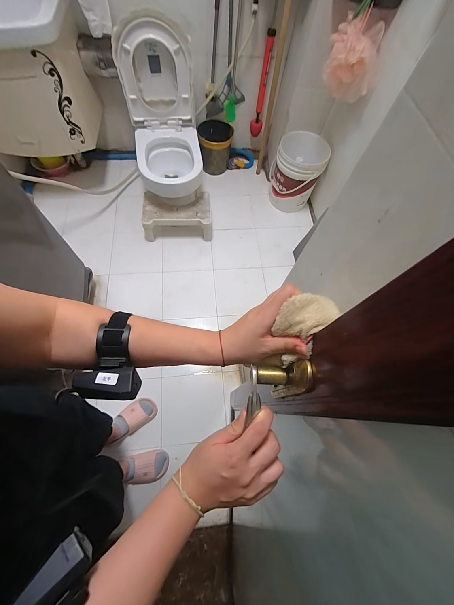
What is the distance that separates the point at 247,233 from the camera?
1665 mm

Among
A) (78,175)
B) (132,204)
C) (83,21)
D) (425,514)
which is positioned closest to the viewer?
(425,514)

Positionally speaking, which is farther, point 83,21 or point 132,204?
point 132,204

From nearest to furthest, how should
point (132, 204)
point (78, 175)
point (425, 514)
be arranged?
point (425, 514)
point (132, 204)
point (78, 175)

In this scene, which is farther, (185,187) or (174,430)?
(185,187)

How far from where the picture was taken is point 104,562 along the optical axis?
0.24 m

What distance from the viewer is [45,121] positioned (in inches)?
47.60

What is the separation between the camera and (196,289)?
62.24 inches

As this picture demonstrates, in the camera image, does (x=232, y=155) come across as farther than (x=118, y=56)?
Yes

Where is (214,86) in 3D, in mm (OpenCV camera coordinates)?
(-78, -1368, 1565)

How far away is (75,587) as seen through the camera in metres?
0.21

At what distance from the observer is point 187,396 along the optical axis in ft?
4.12

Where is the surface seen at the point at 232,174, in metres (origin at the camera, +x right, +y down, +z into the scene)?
(0.042, -0.983, 1.896)

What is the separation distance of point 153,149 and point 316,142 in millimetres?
994

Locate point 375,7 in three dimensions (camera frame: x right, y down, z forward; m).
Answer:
(0.626, -1.244, 1.039)

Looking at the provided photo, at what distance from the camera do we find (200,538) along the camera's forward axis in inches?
40.33

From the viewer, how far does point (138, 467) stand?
42.10 inches

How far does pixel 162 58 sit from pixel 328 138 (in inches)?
39.94

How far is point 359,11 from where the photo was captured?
1.02 m

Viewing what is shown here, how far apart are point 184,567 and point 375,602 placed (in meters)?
0.74

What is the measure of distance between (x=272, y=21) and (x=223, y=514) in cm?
253.1

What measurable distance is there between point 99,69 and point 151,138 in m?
0.41

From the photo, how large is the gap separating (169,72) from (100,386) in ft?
5.09
